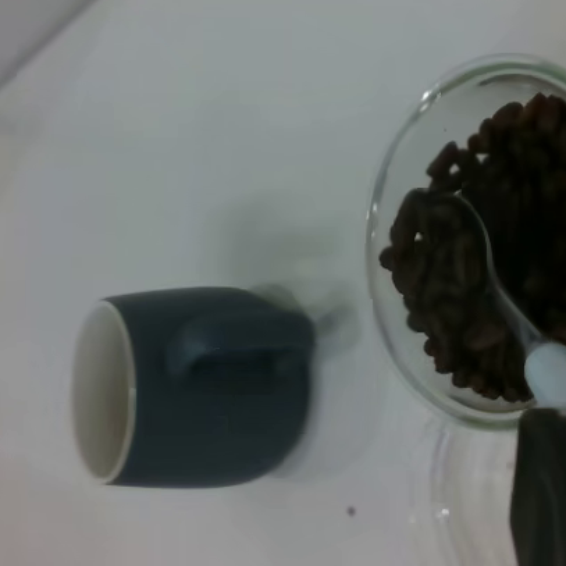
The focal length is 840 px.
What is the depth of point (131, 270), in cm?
55.6
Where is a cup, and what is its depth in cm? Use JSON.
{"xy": [189, 388], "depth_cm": 34.2}
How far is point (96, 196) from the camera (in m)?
0.615
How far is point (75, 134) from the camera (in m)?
0.659
